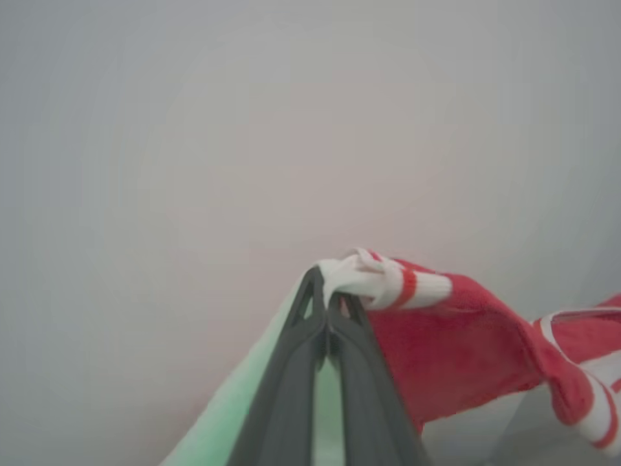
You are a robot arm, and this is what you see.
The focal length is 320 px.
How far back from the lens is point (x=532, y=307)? 387 mm
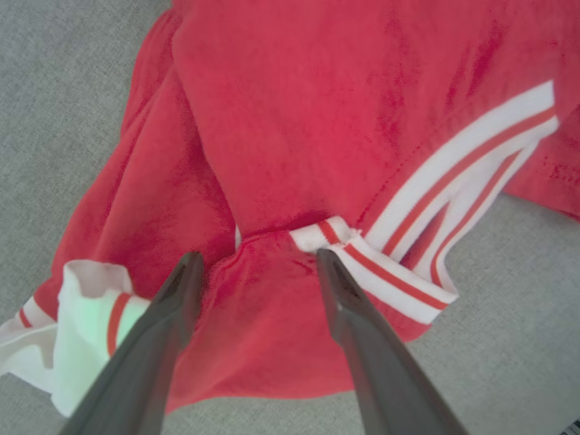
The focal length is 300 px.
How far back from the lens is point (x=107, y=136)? 138 mm
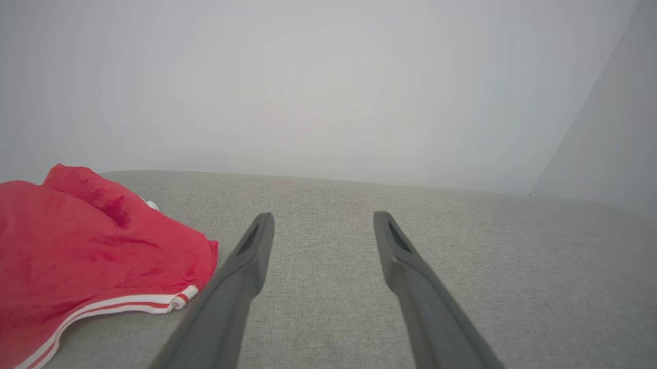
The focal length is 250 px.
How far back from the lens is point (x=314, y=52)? 456 mm
